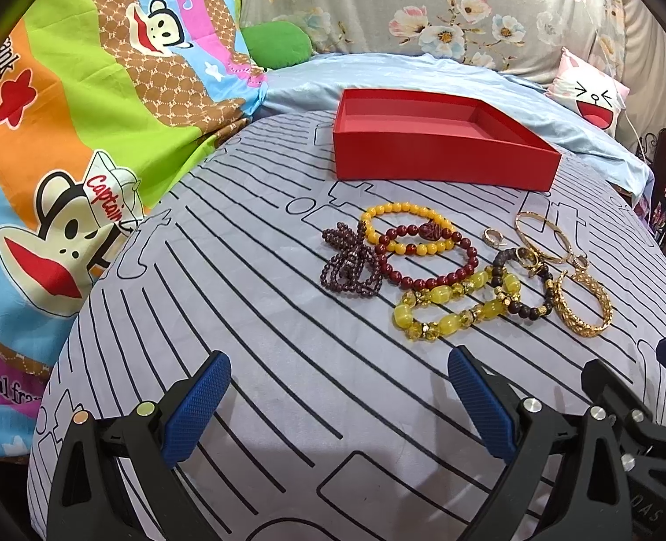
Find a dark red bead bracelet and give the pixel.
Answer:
[447, 278]

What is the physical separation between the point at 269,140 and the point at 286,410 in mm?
346

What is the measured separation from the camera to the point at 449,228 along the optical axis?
0.615 feet

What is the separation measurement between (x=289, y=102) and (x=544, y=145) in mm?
492

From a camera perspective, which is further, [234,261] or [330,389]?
[234,261]

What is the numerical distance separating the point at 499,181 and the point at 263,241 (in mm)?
233

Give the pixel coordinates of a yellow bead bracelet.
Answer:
(383, 215)

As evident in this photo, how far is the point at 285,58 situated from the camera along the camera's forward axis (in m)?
0.846

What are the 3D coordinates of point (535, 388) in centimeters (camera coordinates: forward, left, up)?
(10.6, -10.9, -6.4)

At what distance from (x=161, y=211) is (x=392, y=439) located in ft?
0.947

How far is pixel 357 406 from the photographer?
0.378 feet

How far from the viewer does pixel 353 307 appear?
0.154 metres

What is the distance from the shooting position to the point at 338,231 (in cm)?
18.7

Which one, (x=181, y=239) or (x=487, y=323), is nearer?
(x=487, y=323)

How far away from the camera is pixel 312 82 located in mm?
490

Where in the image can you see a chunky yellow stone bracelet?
[442,325]

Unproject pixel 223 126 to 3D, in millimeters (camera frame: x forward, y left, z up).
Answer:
(408, 196, 256)

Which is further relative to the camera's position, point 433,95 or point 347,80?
point 347,80

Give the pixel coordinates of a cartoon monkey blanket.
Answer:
(72, 171)

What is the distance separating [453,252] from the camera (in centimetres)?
17.7

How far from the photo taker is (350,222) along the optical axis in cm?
20.4

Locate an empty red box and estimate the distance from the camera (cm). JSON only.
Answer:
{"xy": [442, 166], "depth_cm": 22.7}
